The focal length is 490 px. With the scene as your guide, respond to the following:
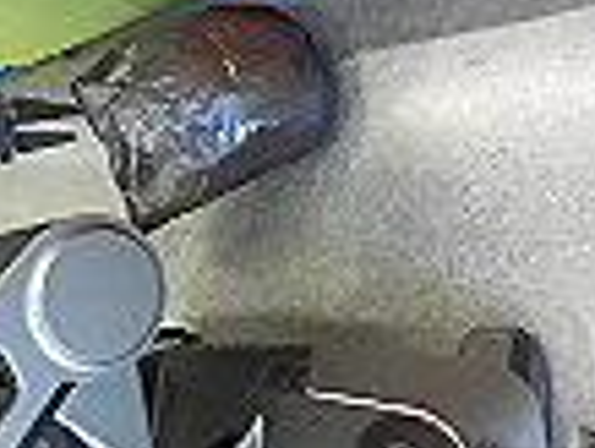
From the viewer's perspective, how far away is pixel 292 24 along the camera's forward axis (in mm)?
670

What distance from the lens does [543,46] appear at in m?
0.55

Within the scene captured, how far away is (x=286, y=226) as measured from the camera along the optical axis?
0.79m

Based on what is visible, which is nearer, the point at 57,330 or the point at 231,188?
the point at 57,330

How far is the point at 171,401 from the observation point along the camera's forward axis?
60.5 cm

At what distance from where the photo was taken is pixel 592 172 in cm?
51.9

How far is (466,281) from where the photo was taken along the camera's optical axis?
60.5 centimetres

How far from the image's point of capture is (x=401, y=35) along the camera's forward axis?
0.66m

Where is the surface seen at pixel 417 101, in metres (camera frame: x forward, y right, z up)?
(0.649, 0.162, 0.166)

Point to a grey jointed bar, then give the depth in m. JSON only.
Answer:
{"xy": [8, 314], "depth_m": 0.354}

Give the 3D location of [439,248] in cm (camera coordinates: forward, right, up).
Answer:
(62.9, 18.5, -3.2)

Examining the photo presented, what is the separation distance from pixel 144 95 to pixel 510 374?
50.7cm

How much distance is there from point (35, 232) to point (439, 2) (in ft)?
1.77

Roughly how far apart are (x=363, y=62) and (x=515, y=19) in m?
0.21

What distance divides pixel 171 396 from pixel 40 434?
0.770ft

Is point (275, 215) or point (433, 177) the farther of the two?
point (275, 215)

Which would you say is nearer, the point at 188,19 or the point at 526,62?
the point at 526,62

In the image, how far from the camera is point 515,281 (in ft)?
1.86

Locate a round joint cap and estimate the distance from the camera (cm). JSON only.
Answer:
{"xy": [100, 292], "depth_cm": 39.1}
